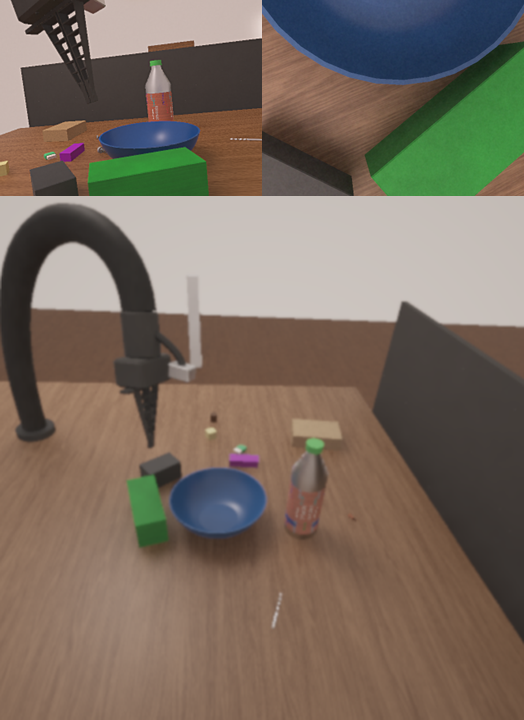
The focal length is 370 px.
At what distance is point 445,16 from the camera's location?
269 mm

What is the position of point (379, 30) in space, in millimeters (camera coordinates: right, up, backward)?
(-10, 50, -266)

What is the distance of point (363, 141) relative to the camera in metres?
0.283

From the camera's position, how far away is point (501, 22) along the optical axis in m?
0.237

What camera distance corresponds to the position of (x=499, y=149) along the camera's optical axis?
236mm

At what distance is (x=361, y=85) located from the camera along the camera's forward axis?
10.98 inches

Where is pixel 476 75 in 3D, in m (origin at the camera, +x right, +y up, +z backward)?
(0.058, 0.016, -0.255)

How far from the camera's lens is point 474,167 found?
0.771 ft

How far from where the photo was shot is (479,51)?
23.0 cm

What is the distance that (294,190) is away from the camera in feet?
0.763

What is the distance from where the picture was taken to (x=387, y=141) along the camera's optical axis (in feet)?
0.889

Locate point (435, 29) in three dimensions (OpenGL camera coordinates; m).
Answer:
(0.031, 0.051, -0.266)

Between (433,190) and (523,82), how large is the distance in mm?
91
